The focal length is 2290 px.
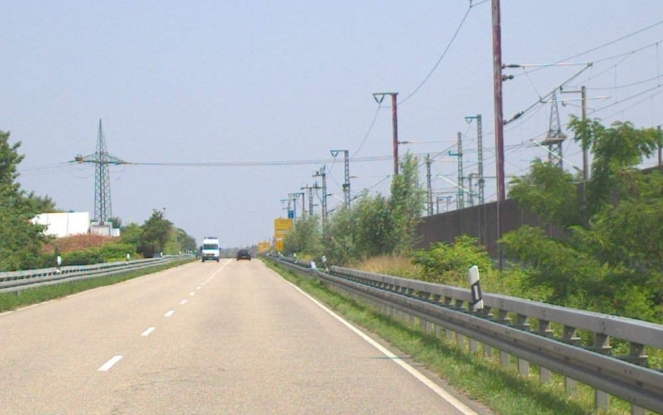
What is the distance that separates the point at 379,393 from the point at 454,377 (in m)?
2.75

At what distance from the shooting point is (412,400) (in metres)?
22.4

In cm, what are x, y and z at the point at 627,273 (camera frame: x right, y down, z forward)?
(432, 96, 3347)

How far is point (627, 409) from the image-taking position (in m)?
20.9

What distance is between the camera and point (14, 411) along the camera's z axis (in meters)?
20.8

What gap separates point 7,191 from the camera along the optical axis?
77.7 meters

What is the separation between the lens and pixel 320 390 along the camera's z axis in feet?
79.0

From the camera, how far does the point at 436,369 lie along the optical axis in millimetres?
27723

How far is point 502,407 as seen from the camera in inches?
861

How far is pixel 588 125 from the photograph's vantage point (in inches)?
1687

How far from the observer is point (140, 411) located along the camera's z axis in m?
20.8

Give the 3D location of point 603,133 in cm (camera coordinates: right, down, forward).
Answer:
(509, -138, 4295)

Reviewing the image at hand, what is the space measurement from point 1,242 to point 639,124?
116 feet

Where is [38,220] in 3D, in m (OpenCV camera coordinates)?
(-9.91, 0.42, 77.07)
